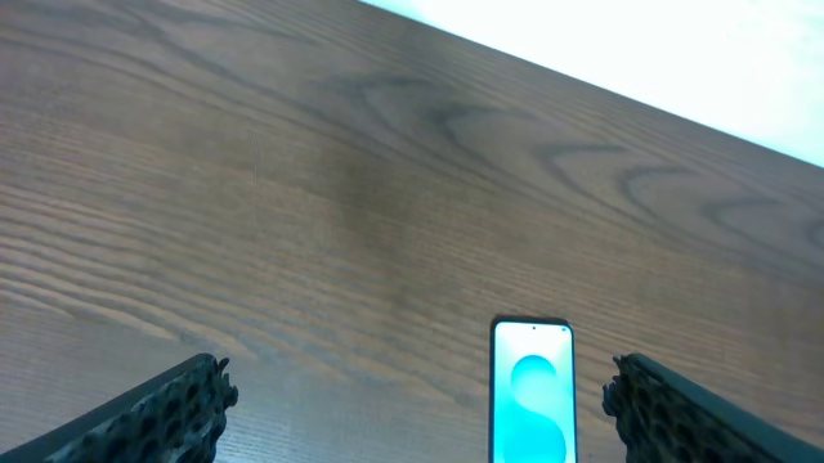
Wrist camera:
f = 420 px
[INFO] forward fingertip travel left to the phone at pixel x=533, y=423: 17 cm
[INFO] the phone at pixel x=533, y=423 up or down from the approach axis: down
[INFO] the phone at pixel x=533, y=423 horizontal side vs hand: right
